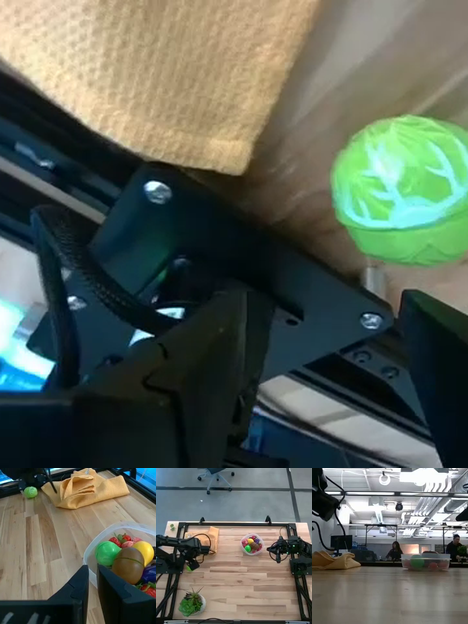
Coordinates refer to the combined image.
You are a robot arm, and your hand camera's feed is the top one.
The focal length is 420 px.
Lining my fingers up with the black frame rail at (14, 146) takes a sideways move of 4.4 inches left.
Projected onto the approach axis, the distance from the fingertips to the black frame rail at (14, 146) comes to 2.3 inches.
